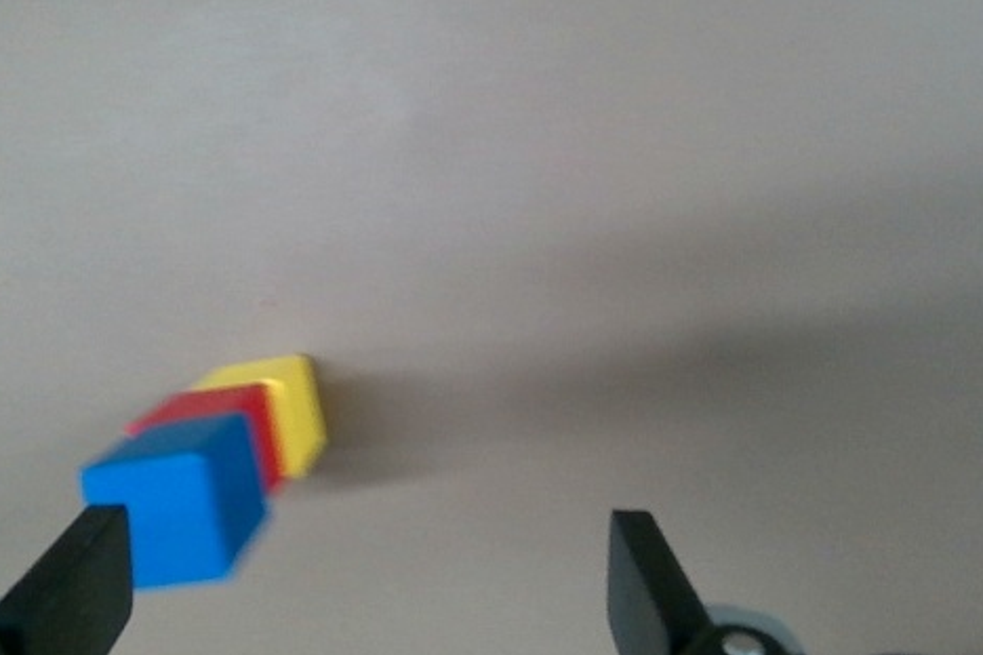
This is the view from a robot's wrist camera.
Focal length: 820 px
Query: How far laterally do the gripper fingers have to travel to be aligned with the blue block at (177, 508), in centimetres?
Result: Left by 7.6 cm.
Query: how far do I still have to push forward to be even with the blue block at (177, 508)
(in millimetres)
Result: 113 mm.
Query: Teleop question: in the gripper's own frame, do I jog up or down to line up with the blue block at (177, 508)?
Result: Down.
